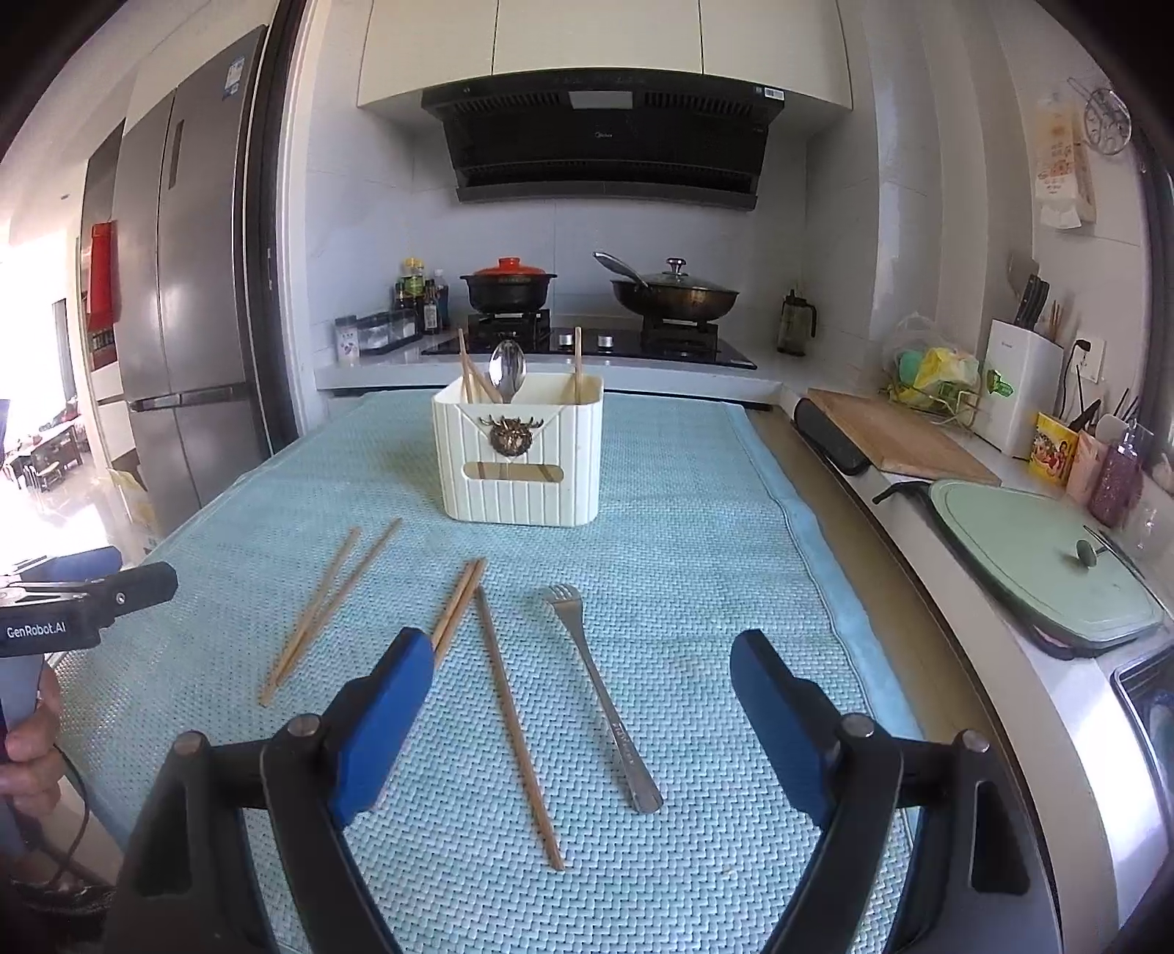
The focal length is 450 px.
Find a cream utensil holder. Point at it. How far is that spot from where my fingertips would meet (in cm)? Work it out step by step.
Where the fingertips would meet: pixel (583, 631), depth ≈ 12.9 cm
Cream utensil holder: pixel (523, 461), depth ≈ 41.3 cm
Forward = object depth - fingertip depth = 41.3 - 12.9 = 28.4 cm
Right of the fingertips ≈ -5.3 cm
Down from the fingertips ≈ -7.9 cm
Distance = √(forward² + right² + down²) = √(28.4² + (-5.3)² + (-7.9)²) = 30.0 cm
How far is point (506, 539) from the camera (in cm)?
42.8
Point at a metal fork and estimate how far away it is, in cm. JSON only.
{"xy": [564, 597], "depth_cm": 32.9}
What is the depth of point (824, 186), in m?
0.881
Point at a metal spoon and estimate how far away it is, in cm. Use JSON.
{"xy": [507, 362], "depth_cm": 47.7}
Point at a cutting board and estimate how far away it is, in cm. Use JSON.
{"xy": [894, 435], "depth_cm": 50.2}
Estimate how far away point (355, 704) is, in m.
0.074
